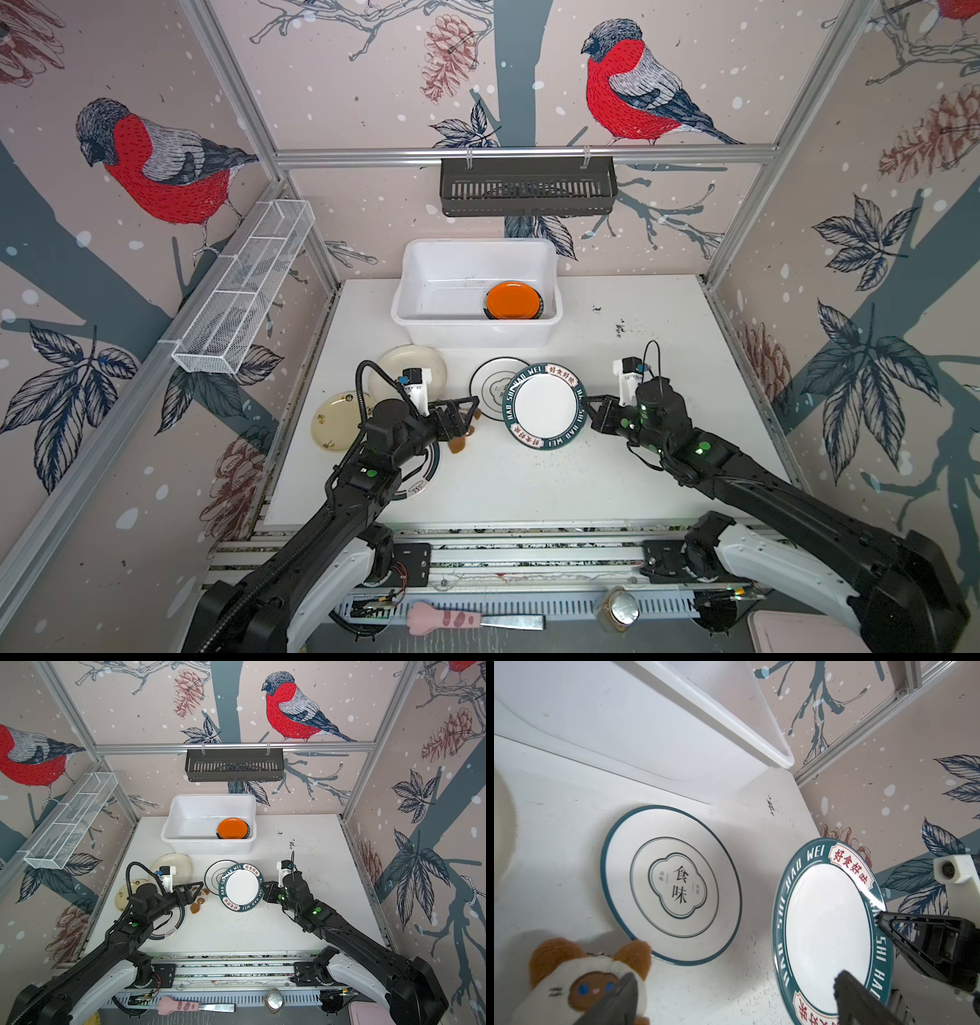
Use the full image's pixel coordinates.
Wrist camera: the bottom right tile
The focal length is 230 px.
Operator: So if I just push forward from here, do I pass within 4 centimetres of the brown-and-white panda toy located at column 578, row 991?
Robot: No
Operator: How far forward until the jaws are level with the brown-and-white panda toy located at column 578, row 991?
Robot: Close to 2.9 centimetres.
